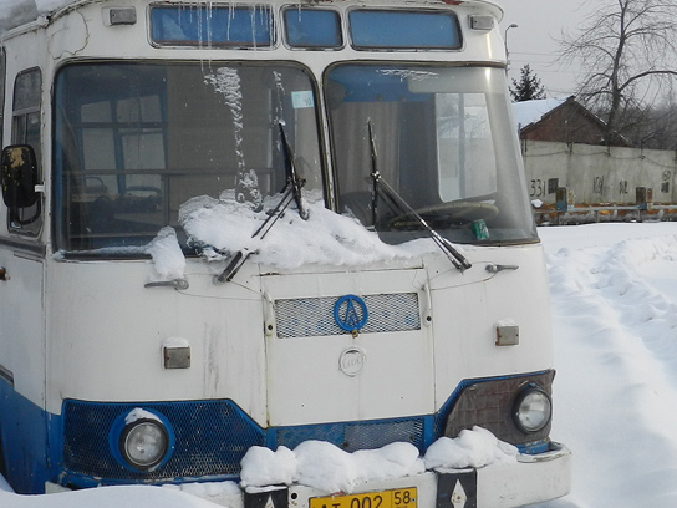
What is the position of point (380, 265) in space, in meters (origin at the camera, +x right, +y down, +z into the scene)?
(0.18, 0.05, 4.85)

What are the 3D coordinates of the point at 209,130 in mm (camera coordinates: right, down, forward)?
(-560, -541, 4716)

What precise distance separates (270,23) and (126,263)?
128cm

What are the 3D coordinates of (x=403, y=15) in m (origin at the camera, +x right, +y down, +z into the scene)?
(0.31, -1.12, 5.16)

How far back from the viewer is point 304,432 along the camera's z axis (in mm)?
4794

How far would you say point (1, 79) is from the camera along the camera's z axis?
17.8 feet

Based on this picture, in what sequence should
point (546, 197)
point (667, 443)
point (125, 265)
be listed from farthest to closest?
point (546, 197), point (667, 443), point (125, 265)

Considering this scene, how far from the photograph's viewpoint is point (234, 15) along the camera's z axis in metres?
4.83

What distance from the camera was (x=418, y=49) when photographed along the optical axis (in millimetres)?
5165

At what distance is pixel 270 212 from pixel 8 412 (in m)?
1.84

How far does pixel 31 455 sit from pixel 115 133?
5.24ft

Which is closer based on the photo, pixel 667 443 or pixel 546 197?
pixel 667 443

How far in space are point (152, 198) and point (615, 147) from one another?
41.8 m

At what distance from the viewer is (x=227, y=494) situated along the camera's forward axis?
15.0ft

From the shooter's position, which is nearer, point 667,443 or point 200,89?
point 200,89

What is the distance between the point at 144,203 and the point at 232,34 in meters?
0.86

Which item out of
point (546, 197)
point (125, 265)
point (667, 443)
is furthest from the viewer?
point (546, 197)

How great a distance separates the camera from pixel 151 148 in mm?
4606

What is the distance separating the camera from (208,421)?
15.3ft

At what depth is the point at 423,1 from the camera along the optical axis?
5195 mm

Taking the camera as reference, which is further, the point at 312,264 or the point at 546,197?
the point at 546,197

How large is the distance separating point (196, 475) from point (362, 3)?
2.26 metres

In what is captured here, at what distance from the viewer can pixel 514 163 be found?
5.36 metres
